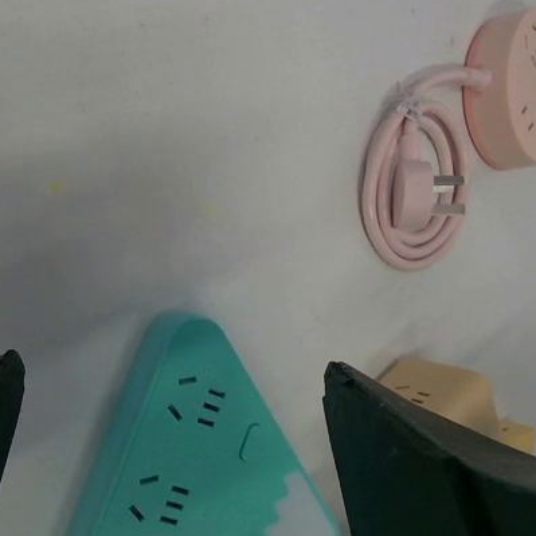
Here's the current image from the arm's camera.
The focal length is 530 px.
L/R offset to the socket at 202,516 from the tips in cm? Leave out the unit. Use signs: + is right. 1.0
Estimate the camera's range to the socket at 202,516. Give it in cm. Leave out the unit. 21.6
